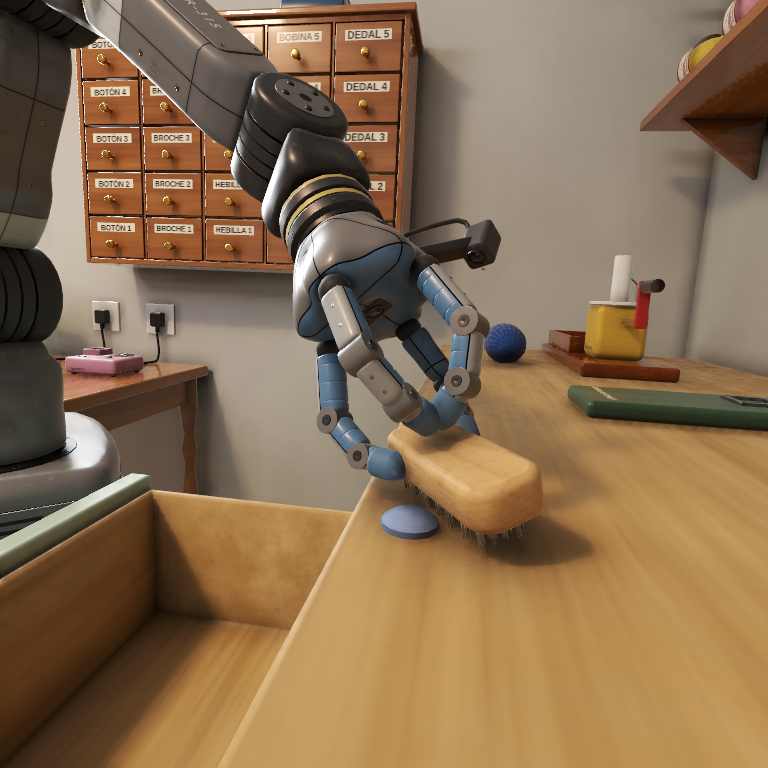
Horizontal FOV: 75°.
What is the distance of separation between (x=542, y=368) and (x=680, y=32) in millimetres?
879

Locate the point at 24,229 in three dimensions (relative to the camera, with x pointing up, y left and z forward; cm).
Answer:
(14.2, 32.9, 45.4)

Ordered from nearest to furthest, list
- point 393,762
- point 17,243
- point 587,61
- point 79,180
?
1. point 393,762
2. point 17,243
3. point 587,61
4. point 79,180

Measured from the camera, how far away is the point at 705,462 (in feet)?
1.142

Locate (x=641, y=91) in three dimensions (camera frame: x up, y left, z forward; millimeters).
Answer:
(662, -583, 1121)

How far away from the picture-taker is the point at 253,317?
1352mm

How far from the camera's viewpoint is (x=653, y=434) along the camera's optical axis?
1.381 ft

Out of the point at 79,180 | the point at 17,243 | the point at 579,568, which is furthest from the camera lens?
the point at 79,180

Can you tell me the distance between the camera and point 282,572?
0.404 m

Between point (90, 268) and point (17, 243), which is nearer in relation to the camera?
point (17, 243)

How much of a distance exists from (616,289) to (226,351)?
1000 millimetres

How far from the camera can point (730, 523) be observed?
0.248m

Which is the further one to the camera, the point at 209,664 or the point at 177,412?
the point at 177,412

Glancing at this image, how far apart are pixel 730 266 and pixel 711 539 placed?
1016 mm

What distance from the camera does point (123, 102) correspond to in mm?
1137

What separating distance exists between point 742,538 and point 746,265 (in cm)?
95.1

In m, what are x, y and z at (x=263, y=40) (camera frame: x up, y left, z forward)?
(0.740, 0.260, 1.068)

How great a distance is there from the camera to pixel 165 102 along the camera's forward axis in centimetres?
109.5

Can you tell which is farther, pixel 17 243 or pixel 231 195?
pixel 231 195

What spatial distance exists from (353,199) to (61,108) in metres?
0.334

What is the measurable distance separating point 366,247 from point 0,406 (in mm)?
396

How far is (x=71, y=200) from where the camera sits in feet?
4.533

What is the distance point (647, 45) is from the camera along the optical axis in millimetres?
1105
